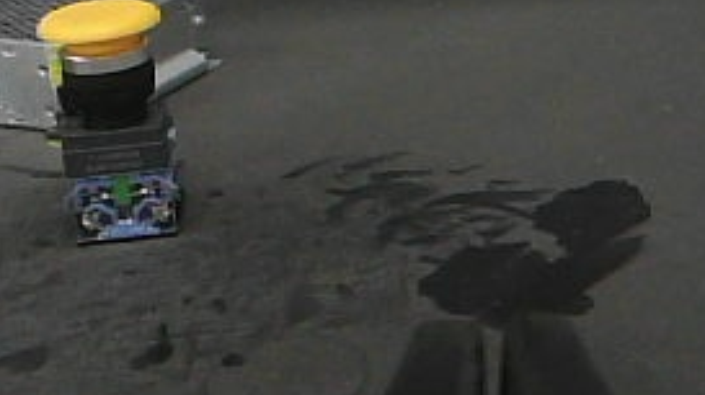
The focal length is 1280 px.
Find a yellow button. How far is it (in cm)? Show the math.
Pixel: (109, 24)
Opposite edges: (37, 27), (153, 27)
Span in pixels = 153 - 37 = 116 px
Real span ≈ 3.6 cm
Depth = focal length · real span / span in pixels = 1280 · 3.6 / 116 = 39.7 cm
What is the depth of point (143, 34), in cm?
42.0
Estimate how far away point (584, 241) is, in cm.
41.4
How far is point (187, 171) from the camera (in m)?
0.489
